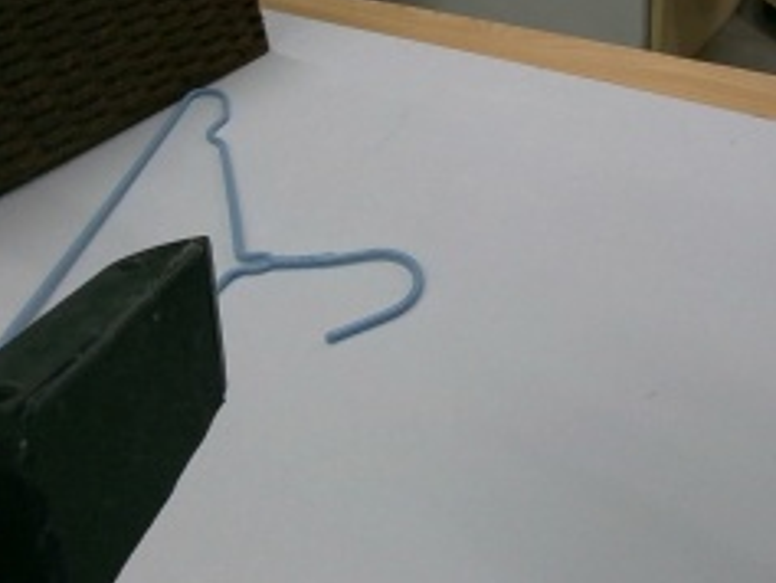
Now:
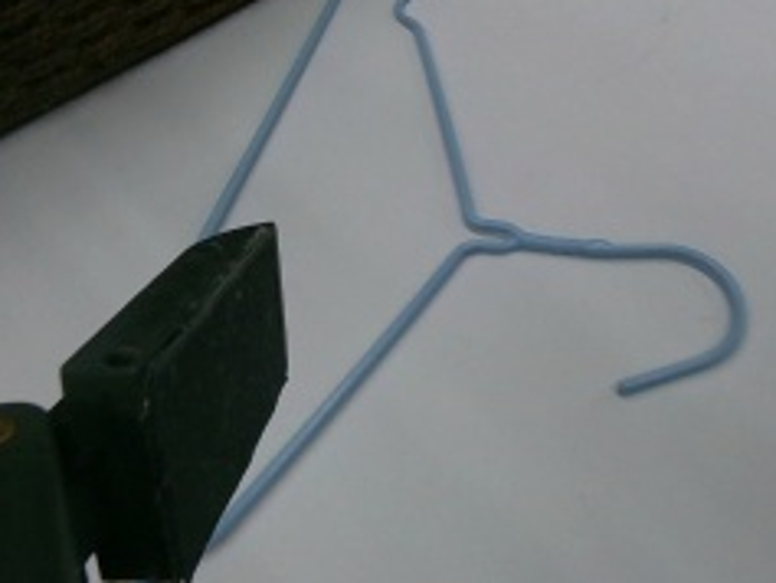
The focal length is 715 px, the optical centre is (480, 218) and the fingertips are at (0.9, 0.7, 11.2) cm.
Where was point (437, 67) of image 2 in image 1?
[233, 167]
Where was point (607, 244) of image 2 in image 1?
[332, 254]
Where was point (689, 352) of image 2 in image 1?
[381, 307]
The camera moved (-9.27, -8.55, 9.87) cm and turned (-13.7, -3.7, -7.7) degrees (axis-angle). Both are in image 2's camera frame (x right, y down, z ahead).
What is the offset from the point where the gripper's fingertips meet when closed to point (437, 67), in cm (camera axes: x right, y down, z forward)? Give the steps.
Same point in image 1: (233, 167)
Lens distortion: small
Corrected for the turn = (233, 167) rotated by (13.7, 3.7, 7.7) degrees = (293, -39)
Disparity in x = 293 - 437 = -144 px
Pixels from centre = 293 - 480 = -187 px
Depth = (focal length × move right - pixels from centre × move ahead) / disparity = (715 × (-9.27) - (-187) × 9.87) / (-144) = (-6628.05 - (-1845.69)) / (-144) = -4782.36 / (-144) = 33.2 cm
Right of the camera = (x - centre x) × depth / focal length = (437 - 480) × 33.2 / 715 = -2.0 cm
Down from the camera = (y - centre y) × depth / focal length = (67 - 218) × 33.2 / 715 = -7.0 cm
From the fingertips = (right, down, depth) - fingertips = (-2.0, -7.0, 33.2) - (0.9, 0.7, 11.2) = (-2.9, -7.7, 22.0) cm
Is that point where the fingertips would close? no
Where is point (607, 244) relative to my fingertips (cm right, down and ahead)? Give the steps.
Same point in image 1: (332, 254)
Lens distortion: small
Corrected for the turn = (332, 254) rotated by (13.7, 3.7, 7.7) degrees = (385, 65)
Disparity in x = 385 - 607 = -222 px
Pixels from centre = 385 - 480 = -95 px
Depth = (focal length × move right - pixels from centre × move ahead) / disparity = (715 × (-9.27) - (-95) × 9.87) / (-222) = (-6628.05 - (-937.65)) / (-222) = -5690.4 / (-222) = 25.6 cm
Right of the camera = (x - centre x) × depth / focal length = (607 - 480) × 25.6 / 715 = 4.5 cm
Down from the camera = (y - centre y) × depth / focal length = (244 - 218) × 25.6 / 715 = 0.9 cm
From the fingertips = (right, down, depth) - fingertips = (4.5, 0.9, 25.6) - (0.9, 0.7, 11.2) = (3.6, 0.2, 14.4) cm
Is that point where the fingertips would close? no
